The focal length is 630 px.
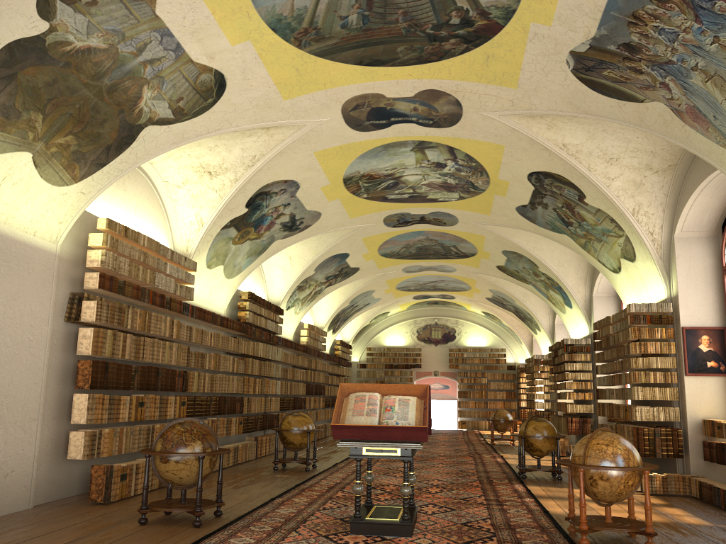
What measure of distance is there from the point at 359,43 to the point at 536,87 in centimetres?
314

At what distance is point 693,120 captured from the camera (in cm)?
923

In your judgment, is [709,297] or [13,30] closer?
[13,30]

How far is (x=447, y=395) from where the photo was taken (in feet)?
135

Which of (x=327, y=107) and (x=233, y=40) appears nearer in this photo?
(x=233, y=40)

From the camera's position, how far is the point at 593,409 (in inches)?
816

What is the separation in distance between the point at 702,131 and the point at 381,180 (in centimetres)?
871

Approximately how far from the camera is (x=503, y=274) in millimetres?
25673

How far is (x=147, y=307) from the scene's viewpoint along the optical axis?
13.0 meters

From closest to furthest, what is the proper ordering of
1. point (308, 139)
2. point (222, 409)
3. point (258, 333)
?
point (308, 139) → point (222, 409) → point (258, 333)

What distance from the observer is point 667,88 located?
29.7ft

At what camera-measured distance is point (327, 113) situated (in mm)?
12556

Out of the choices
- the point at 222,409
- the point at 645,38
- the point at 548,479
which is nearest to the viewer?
the point at 645,38

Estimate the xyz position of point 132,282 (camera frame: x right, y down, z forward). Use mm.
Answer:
(-4514, -31, 12333)

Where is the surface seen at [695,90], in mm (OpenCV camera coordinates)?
(4584, -2683, 8675)

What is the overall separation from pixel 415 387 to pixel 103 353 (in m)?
5.59

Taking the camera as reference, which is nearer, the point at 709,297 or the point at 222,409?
the point at 709,297

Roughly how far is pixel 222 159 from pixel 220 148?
38 centimetres

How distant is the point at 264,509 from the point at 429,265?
18738mm

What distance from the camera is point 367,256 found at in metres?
24.3

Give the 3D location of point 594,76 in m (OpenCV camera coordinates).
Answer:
(3.61, -3.25, 9.82)

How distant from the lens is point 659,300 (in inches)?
552

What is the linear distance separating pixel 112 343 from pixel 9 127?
4074mm
